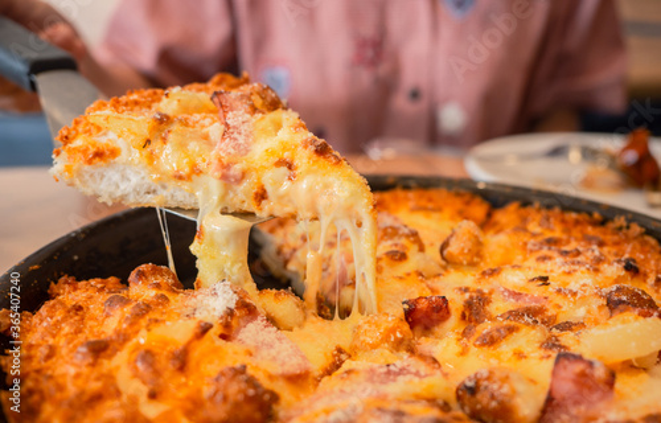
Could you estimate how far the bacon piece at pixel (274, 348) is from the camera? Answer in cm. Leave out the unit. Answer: 31.0
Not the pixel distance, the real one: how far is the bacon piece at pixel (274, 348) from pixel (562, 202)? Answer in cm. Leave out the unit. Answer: 18.5
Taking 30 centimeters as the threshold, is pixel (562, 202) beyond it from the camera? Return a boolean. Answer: True
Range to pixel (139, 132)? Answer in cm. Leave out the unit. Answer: 34.2
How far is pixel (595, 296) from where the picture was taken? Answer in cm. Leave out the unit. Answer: 34.5
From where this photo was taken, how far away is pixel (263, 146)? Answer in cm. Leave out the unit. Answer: 34.1
